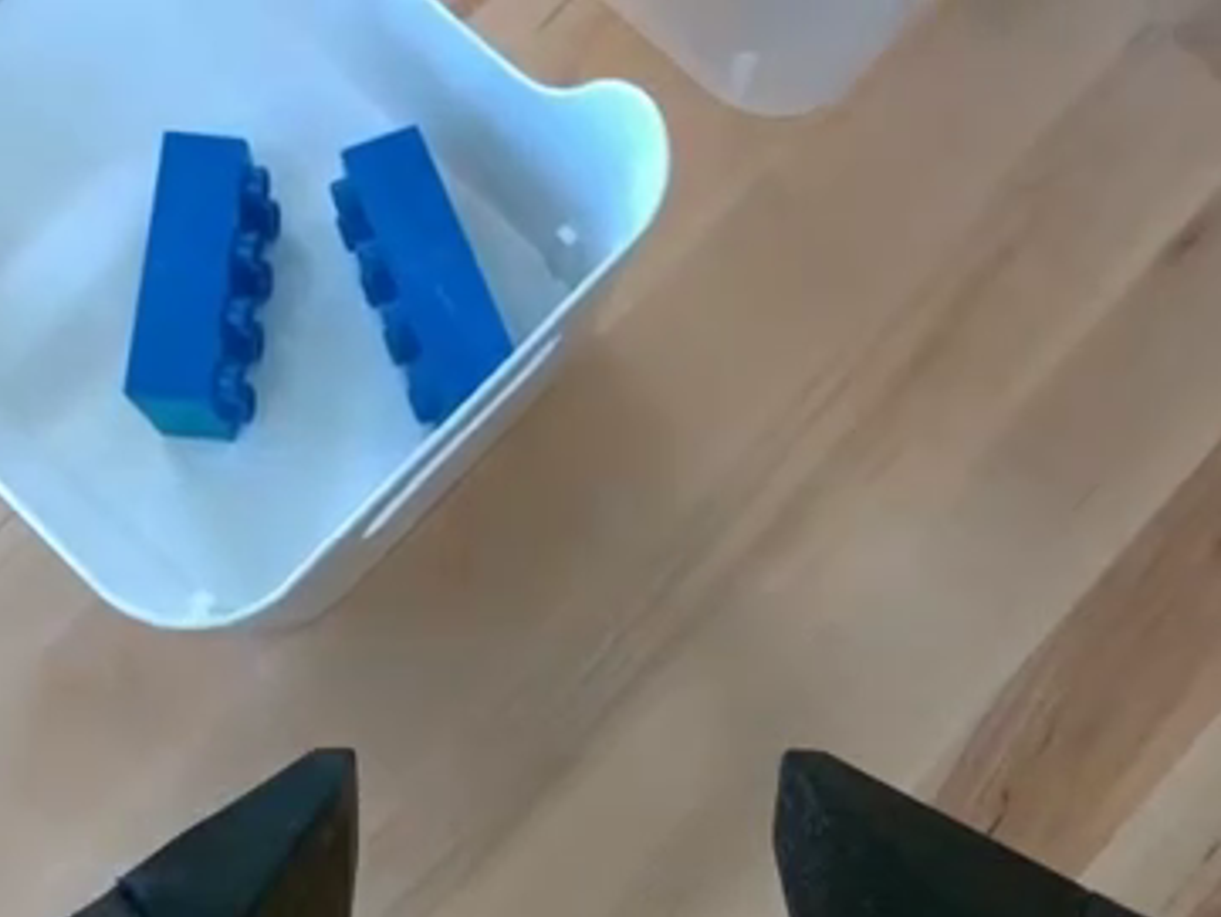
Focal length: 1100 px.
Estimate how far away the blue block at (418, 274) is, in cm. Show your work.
True span ≈ 2.7 cm
Opposite edges: (368, 296), (470, 252)
Span in pixels = √((470 − 368)² + (296 − 252)²) = 111 px
Depth = focal length × true span / span in pixels = 1100 × 2.7 / 111 = 26.8 cm
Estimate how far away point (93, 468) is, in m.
0.275
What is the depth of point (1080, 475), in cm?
27.9
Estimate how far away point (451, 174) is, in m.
0.287
